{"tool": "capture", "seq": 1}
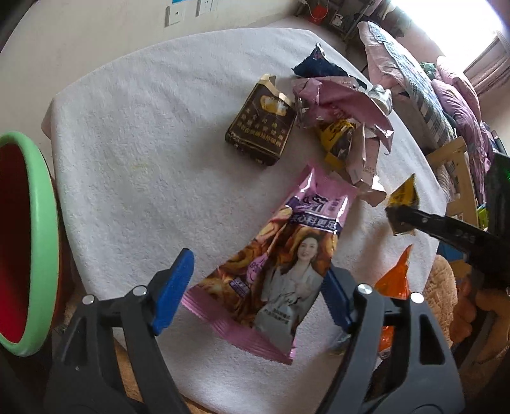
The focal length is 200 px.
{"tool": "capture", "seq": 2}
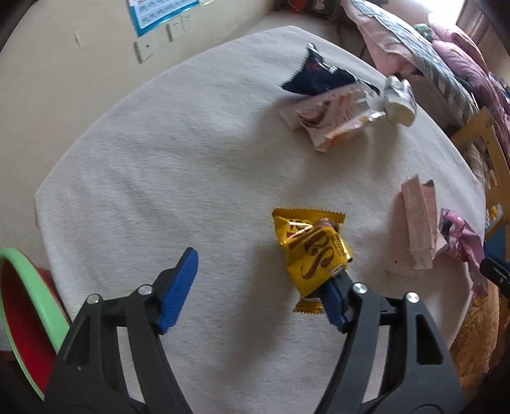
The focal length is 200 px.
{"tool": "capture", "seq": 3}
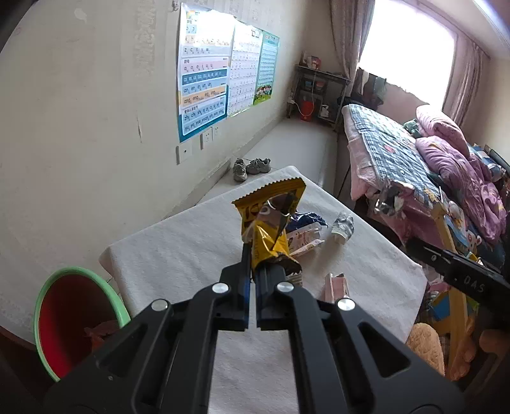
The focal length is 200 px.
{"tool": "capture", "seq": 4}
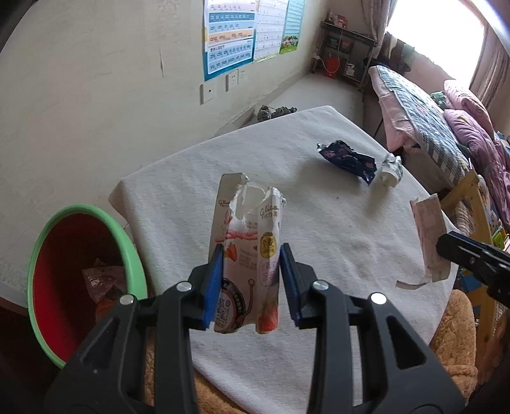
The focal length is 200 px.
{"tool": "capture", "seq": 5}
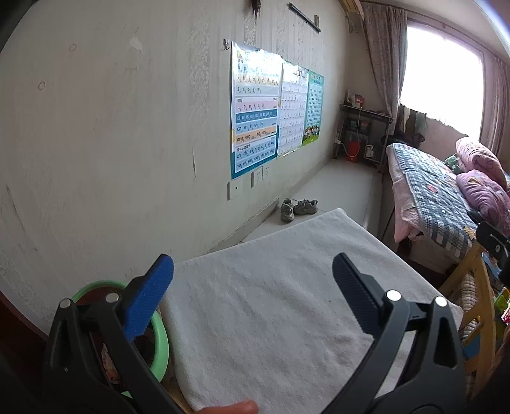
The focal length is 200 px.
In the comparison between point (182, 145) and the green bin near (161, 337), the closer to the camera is the green bin near (161, 337).
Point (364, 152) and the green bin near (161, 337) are 271 cm apart.
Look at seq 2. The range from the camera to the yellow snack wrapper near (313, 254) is 9 cm.
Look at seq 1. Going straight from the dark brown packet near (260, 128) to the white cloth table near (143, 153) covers 10 cm.
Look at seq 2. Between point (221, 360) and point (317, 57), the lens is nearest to point (221, 360).
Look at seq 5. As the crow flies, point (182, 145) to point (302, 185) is 127 cm.
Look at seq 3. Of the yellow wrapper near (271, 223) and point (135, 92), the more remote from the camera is point (135, 92).
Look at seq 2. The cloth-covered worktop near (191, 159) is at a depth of 15 cm.
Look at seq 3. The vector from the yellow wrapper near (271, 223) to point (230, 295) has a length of 5 cm.
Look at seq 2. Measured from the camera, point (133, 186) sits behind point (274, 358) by 4 cm.
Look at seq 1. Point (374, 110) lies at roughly 18 cm from the camera.
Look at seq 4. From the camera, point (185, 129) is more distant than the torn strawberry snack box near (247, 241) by 59 cm.
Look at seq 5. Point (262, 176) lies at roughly 105 cm from the camera.
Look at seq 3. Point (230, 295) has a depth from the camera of 8 cm.
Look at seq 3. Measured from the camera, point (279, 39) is 121 cm away.
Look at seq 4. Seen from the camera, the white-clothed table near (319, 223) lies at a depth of 27 cm.
